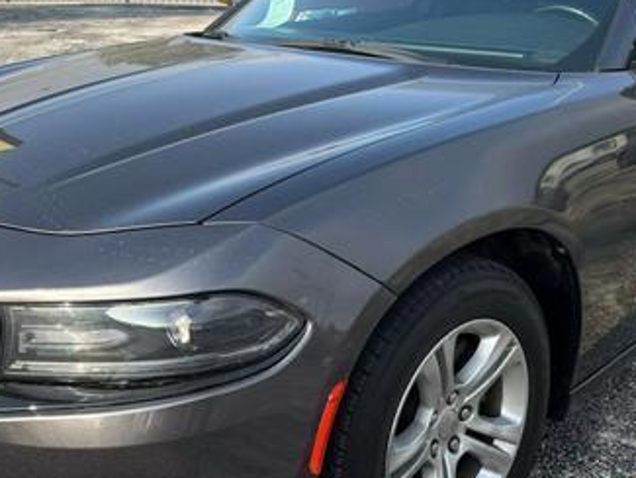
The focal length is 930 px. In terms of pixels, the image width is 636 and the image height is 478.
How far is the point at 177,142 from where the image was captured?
2.03 m

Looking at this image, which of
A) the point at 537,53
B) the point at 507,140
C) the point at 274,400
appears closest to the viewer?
the point at 274,400

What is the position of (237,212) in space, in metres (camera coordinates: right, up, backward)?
(-0.14, 0.05, -1.68)

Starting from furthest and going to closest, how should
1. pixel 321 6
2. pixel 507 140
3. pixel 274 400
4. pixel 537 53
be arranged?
pixel 321 6 → pixel 537 53 → pixel 507 140 → pixel 274 400

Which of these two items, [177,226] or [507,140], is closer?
[177,226]

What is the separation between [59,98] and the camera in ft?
8.14

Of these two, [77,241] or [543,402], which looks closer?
[77,241]

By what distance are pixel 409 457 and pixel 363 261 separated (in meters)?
0.50

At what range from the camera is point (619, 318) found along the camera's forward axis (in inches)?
97.5

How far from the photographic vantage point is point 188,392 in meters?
1.60

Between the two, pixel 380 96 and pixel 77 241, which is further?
pixel 380 96

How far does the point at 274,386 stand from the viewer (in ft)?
5.34

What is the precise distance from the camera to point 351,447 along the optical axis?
176 cm

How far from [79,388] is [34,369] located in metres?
0.09

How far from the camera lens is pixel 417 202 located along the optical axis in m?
1.83

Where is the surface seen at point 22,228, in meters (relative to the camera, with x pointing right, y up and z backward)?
(-0.54, 0.02, -1.72)

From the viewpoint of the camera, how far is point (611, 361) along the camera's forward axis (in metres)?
2.53

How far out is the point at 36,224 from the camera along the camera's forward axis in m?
1.73

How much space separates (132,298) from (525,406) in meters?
1.06

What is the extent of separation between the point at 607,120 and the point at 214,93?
1002 mm

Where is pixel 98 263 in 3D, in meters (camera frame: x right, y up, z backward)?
(-0.38, -0.04, -1.62)

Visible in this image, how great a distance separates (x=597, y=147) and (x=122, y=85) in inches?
50.4

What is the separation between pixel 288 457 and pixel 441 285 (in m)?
0.47
